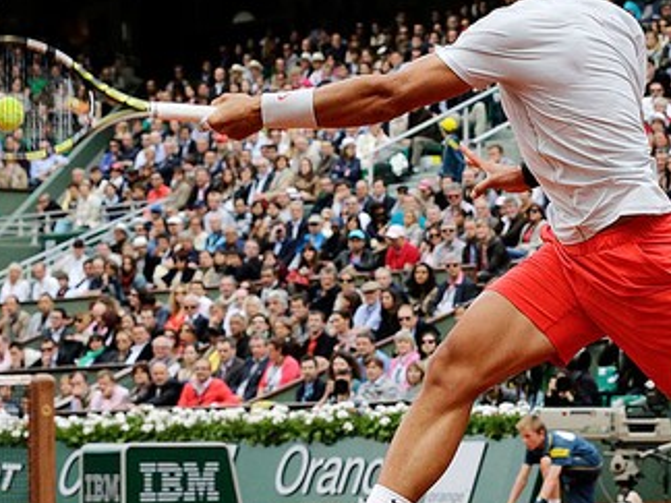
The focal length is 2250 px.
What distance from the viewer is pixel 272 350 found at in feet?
84.1

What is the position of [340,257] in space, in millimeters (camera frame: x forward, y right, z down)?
(28598, 66, 79)

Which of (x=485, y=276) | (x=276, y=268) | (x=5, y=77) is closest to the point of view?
(x=5, y=77)

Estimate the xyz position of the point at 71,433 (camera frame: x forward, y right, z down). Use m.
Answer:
(25.39, -2.95, 2.04)

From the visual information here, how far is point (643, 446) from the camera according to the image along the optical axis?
66.8 ft

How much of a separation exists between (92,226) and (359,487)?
52.3ft

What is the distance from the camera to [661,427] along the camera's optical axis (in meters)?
20.2

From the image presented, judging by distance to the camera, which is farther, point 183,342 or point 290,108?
point 183,342

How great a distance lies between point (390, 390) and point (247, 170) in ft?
36.2

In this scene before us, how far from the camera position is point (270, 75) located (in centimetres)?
4122

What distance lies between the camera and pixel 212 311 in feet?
92.1

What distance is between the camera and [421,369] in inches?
874

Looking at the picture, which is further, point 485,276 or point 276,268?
point 276,268

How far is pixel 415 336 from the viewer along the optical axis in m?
24.1

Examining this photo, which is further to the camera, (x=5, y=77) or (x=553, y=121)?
(x=5, y=77)

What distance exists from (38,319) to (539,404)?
12.3 metres

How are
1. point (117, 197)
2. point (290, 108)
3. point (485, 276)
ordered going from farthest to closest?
point (117, 197), point (485, 276), point (290, 108)

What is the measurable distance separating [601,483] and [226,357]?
630 cm

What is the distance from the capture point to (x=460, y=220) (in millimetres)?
26679

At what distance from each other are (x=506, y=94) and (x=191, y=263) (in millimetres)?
24199

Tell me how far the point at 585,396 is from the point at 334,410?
2.65 m

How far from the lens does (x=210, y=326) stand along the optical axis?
27898 mm

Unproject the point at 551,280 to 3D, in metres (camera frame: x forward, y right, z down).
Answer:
(7.17, 0.69, 0.09)
